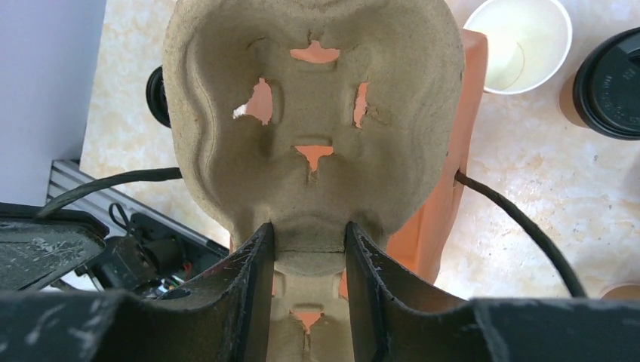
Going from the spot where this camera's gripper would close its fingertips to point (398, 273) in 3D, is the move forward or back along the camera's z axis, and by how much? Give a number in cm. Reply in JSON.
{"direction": "back", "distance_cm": 6.1}

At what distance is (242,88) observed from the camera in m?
0.135

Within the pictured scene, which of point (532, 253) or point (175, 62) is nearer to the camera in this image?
point (175, 62)

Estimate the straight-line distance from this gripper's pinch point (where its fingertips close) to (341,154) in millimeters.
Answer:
40

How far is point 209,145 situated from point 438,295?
9.6cm

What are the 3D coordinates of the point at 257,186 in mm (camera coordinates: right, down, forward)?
(-28, 2, 147)

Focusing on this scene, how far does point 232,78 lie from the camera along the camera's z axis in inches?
5.11

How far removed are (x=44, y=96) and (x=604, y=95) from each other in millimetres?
768

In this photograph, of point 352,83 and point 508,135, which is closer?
point 352,83

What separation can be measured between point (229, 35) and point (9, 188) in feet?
2.231

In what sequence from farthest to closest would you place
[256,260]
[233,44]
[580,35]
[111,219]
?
[111,219], [580,35], [233,44], [256,260]

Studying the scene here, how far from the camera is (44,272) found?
0.368 ft

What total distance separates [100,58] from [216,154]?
571 millimetres

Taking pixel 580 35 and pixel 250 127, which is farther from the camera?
pixel 580 35

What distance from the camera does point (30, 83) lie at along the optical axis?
530mm

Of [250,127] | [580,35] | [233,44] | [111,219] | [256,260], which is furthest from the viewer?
[111,219]

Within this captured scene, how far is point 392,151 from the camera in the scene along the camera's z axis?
0.135 metres

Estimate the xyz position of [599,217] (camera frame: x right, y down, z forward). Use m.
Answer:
(0.310, 0.038, 0.358)

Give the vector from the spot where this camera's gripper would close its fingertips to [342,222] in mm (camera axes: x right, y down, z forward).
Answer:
(13, -4, -8)

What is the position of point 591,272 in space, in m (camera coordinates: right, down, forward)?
(0.308, 0.102, 0.366)

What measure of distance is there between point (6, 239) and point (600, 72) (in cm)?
37.9

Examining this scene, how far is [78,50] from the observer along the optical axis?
0.570 meters

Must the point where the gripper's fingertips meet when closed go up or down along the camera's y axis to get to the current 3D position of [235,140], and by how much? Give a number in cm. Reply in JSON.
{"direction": "up", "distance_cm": 3.8}

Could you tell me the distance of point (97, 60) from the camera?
0.550 metres

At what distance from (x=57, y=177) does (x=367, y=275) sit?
29.00 inches

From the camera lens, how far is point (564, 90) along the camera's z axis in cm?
32.6

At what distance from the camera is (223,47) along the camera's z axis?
121mm
